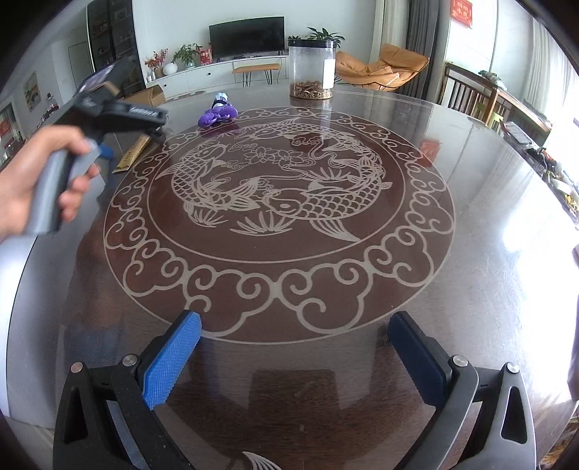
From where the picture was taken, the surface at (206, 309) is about 12.0 centimetres away.
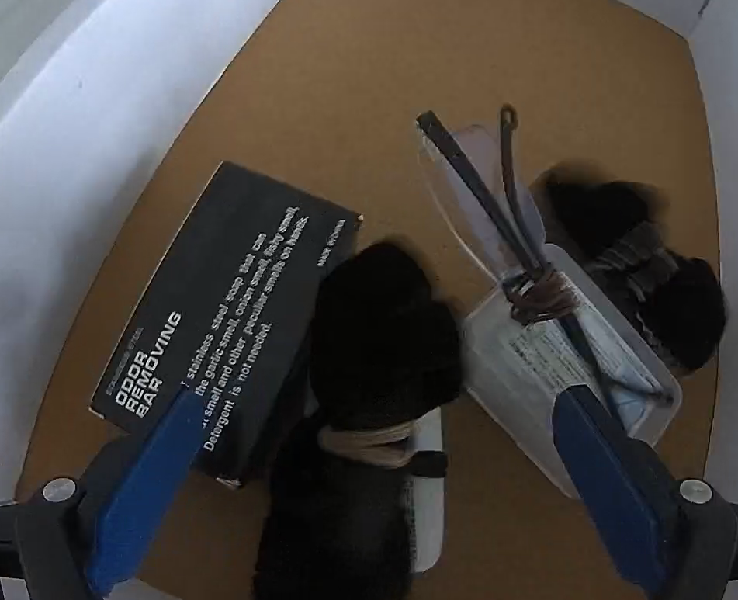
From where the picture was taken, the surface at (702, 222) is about 23.4 centimetres away.
